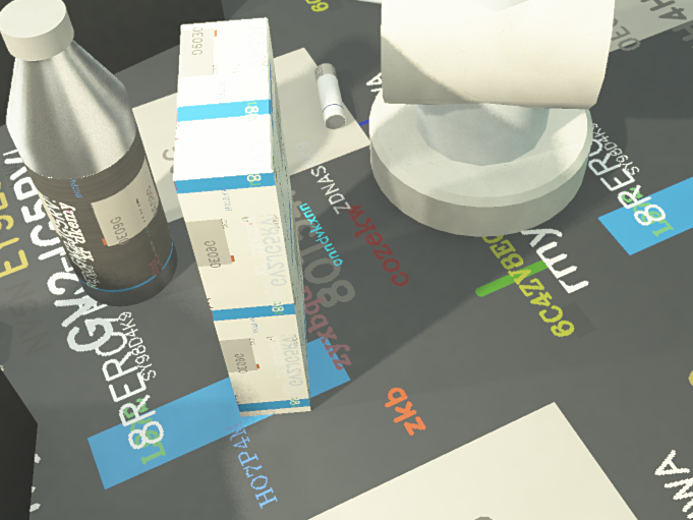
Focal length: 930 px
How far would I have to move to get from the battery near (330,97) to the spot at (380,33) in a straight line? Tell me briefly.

Roughly 8.8 centimetres in a straight line.

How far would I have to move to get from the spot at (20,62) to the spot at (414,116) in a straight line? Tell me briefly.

Roughly 24.3 centimetres in a straight line.

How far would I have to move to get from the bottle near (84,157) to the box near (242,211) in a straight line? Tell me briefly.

Roughly 12.1 centimetres in a straight line.

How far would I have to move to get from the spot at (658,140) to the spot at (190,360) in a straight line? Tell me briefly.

Roughly 32.4 centimetres in a straight line.

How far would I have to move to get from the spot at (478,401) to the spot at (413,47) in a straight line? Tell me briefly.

Roughly 18.6 centimetres in a straight line.

